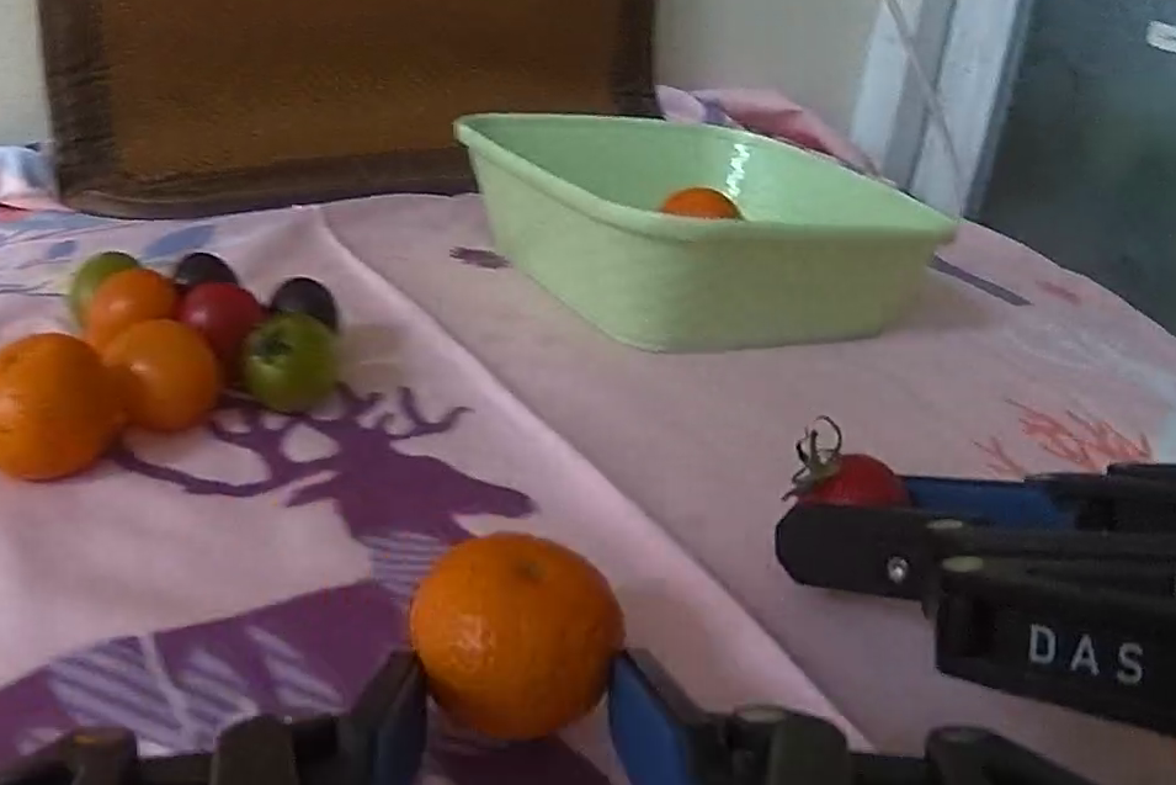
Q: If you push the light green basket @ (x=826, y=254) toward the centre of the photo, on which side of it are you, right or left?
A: Right
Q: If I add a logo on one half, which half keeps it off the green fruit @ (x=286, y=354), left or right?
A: Right
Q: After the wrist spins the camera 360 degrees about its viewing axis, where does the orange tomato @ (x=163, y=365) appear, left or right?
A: Left
